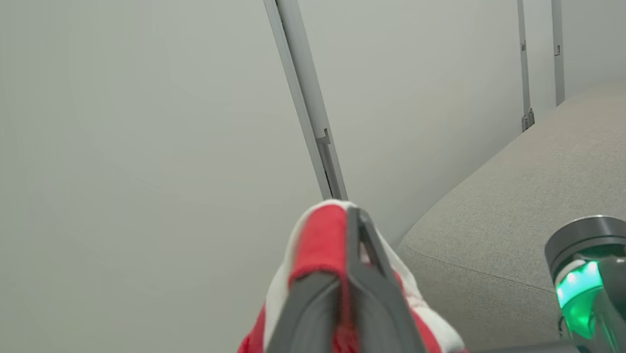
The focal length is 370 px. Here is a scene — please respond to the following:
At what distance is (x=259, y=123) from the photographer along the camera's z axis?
681mm

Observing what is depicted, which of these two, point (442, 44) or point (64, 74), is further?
point (442, 44)

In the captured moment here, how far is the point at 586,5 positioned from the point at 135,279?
65.10 inches

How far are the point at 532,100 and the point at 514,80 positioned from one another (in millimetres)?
218

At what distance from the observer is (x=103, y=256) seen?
53.1 centimetres

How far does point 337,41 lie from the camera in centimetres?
78.7

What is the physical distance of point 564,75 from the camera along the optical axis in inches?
56.57

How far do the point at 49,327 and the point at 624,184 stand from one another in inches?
32.57

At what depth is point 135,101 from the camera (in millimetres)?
548

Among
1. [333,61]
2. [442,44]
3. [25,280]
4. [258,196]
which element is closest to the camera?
[25,280]

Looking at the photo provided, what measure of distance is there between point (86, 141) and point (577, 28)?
1.63 m

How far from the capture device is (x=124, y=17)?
0.53 metres

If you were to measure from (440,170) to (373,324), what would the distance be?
1095mm

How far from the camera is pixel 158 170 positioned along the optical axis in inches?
22.52

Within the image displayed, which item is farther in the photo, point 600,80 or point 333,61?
point 600,80

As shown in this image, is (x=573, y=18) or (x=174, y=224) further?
(x=573, y=18)

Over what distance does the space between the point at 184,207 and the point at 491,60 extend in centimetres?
115.9

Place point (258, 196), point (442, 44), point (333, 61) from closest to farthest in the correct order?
point (258, 196)
point (333, 61)
point (442, 44)

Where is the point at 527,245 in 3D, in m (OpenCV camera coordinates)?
(0.282, 0.091, 0.456)

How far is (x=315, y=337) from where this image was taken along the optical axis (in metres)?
0.07

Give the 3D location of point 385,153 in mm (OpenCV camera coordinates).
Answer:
(179, -57, 914)

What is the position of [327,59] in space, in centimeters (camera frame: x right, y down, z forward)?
(3.0, -24.3, 77.4)

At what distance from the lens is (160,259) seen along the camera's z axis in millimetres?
581
